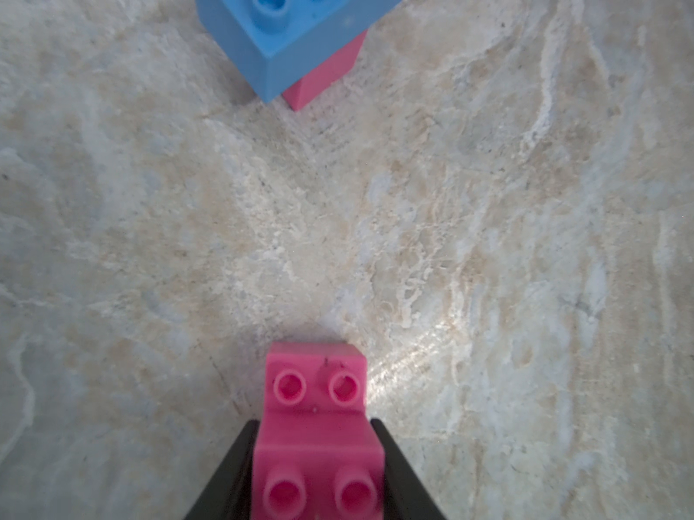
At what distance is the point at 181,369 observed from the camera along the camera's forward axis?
0.096 metres

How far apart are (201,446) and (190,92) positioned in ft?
0.394

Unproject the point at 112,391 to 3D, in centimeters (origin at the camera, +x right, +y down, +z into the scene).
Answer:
(-7.9, 4.2, 9.0)

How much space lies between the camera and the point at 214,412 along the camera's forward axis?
0.098 meters

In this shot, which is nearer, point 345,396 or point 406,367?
point 345,396

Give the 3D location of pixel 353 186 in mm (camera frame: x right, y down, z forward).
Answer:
(2, -28, 119)

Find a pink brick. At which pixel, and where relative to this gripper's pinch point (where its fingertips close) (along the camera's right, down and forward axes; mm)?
(326,74), offset (2, -116, 15)

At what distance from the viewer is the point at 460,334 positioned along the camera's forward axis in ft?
0.416

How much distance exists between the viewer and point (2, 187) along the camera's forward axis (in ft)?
0.278

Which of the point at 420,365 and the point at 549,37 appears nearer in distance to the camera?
the point at 420,365

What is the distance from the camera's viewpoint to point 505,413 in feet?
0.426

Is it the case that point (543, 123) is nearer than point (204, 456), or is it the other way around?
point (204, 456)

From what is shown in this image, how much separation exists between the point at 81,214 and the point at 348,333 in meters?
0.103

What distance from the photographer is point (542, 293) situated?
0.139 metres

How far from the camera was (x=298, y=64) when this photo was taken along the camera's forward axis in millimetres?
85

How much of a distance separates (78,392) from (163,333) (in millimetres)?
32

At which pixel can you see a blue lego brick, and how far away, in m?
(287, 48), 0.075 m

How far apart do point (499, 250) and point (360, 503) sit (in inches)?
4.26

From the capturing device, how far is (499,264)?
0.134 m
